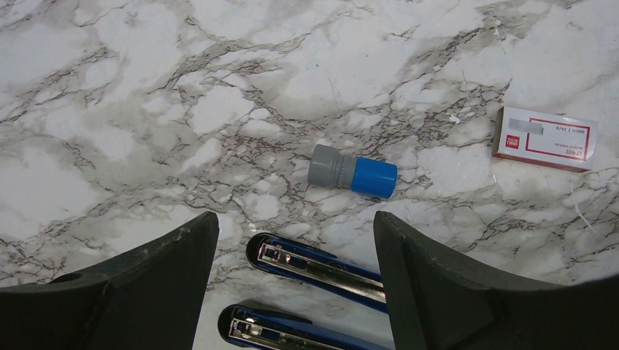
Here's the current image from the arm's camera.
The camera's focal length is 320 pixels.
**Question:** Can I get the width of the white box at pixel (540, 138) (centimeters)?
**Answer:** 4 centimeters

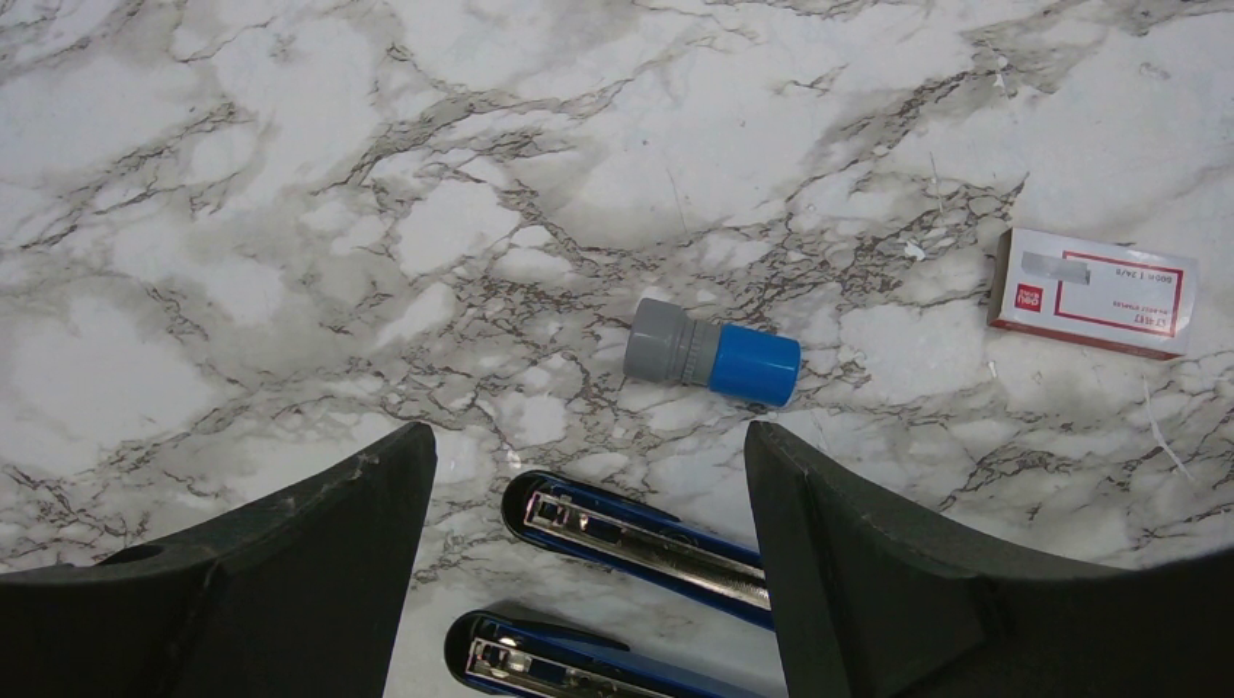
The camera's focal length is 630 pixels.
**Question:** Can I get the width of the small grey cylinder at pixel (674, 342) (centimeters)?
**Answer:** 3 centimeters

